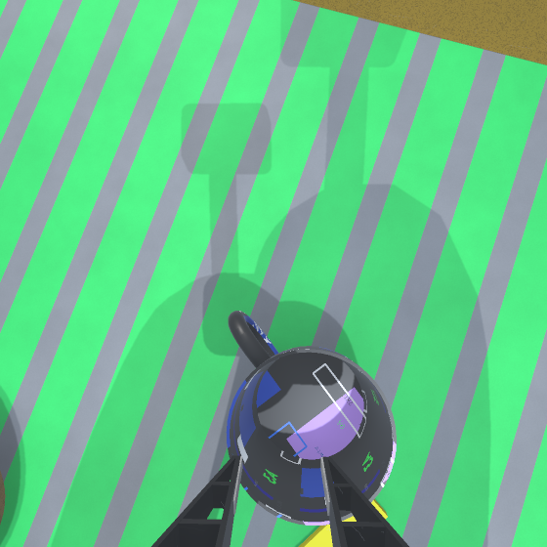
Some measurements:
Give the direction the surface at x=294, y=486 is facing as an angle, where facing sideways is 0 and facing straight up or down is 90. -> 2°
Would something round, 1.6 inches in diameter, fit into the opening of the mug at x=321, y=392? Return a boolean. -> true
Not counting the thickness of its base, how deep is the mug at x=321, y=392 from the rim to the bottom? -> 2.9 inches
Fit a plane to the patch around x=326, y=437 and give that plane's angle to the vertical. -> 90°
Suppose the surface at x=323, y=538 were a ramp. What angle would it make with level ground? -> 0°
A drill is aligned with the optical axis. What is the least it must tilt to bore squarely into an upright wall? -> 81°
